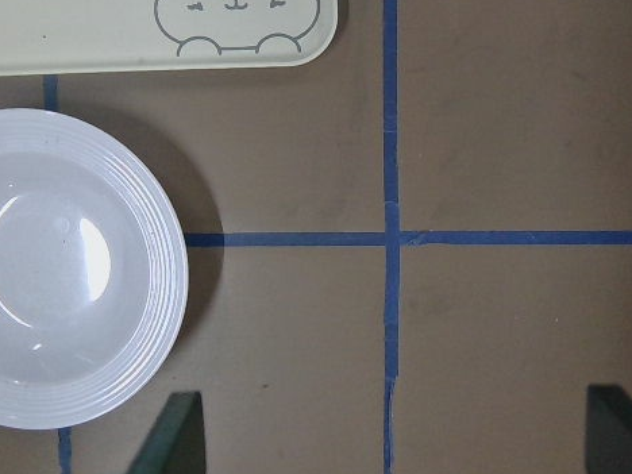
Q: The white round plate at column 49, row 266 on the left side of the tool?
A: yes
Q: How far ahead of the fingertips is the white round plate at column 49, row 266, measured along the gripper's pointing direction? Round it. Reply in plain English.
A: For the fingertips to be even with the white round plate at column 49, row 266, the arm must advance 29 cm.
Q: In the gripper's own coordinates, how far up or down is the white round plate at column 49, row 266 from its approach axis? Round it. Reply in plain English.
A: In the gripper's own frame, the vertical correction needed to align with the white round plate at column 49, row 266 is 4 cm down.
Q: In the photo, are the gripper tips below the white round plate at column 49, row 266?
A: Yes.
